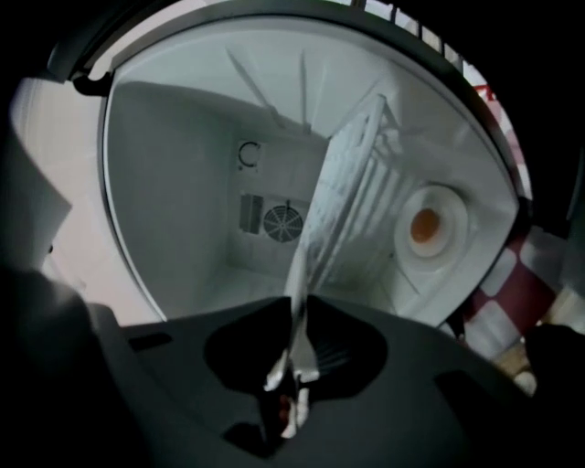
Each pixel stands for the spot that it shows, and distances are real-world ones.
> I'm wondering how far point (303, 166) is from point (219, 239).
23.6cm
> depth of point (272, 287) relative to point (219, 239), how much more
4.5cm
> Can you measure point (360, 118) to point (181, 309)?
35.3cm
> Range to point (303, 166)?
23.6cm
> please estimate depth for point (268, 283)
34.2cm
